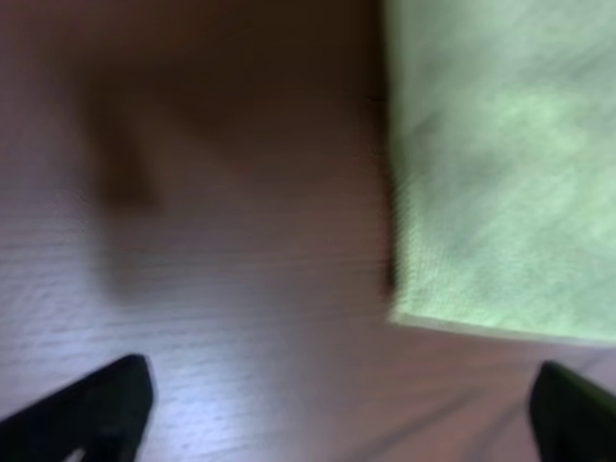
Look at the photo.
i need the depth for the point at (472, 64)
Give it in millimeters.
about 160mm

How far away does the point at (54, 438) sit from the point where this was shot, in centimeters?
about 6.8cm

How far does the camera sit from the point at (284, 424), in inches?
about 6.7in

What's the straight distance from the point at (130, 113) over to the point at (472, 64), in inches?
about 5.0in

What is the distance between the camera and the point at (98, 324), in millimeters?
about 141mm

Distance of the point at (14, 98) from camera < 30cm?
yes

